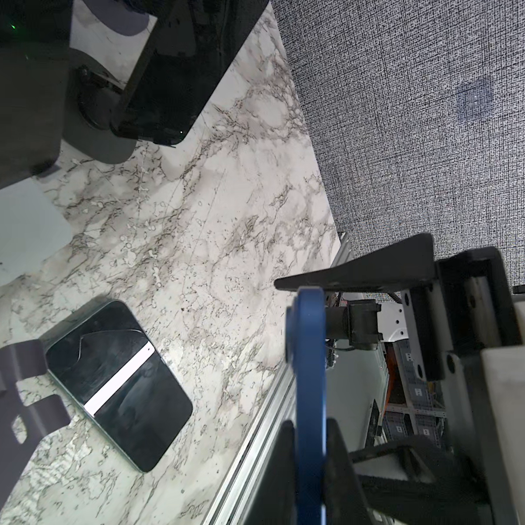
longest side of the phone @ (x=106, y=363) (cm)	14.2
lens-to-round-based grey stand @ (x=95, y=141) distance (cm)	26.1
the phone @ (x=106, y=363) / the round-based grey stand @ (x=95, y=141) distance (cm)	18.3
